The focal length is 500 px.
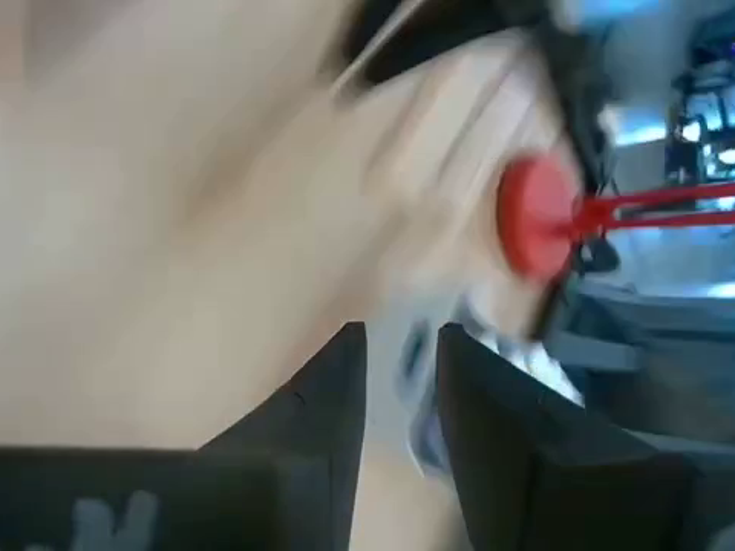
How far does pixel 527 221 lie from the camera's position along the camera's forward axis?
535 millimetres

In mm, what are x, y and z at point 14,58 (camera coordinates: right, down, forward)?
(-164, -101, 227)

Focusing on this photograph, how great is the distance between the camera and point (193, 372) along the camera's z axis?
294 millimetres

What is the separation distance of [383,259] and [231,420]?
0.571 feet

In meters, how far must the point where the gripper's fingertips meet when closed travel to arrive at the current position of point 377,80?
0.132

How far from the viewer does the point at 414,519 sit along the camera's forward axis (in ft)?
1.474

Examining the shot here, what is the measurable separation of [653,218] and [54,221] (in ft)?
1.697

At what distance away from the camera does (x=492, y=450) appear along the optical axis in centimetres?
7.5

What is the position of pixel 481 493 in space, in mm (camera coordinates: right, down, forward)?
(18, 35, 80)

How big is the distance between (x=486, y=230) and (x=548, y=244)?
9.4 centimetres

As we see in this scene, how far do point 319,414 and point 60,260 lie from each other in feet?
0.754

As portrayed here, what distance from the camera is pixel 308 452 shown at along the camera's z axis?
57mm

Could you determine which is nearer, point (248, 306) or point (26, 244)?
point (26, 244)

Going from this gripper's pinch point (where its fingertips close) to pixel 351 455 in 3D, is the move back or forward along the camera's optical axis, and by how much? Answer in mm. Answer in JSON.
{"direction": "back", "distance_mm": 30}

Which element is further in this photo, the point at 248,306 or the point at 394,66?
the point at 248,306

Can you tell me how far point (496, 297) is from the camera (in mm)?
544

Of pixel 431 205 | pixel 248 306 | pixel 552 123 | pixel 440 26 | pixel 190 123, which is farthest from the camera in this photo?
pixel 552 123

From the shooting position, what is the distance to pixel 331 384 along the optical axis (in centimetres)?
7.5

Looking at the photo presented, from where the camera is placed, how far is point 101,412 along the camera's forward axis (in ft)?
0.844

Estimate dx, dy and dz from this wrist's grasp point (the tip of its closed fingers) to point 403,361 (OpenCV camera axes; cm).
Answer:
(1.6, 4.1, 23.5)

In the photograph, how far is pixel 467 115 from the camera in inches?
19.46

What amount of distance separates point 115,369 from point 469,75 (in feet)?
1.360

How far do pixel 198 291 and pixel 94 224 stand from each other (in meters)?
0.068

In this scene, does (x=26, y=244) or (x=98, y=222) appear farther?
(x=98, y=222)

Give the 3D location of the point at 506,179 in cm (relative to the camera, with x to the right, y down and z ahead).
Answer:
(14.9, -10.3, 53.9)

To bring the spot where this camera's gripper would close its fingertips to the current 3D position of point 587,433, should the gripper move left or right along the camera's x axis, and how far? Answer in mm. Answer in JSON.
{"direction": "right", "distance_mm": 19}

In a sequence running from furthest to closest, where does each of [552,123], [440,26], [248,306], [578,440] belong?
[552,123] > [248,306] > [440,26] > [578,440]
